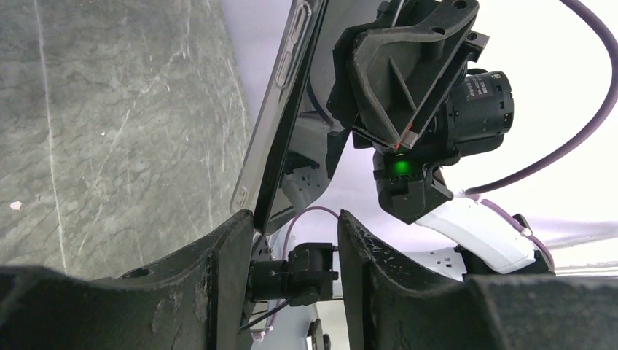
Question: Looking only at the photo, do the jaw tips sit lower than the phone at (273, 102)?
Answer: Yes.

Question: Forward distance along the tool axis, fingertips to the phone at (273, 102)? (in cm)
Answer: 1.8 cm.

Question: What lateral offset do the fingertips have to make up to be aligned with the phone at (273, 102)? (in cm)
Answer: Left 0.7 cm.

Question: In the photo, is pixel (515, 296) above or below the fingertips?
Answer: Below.

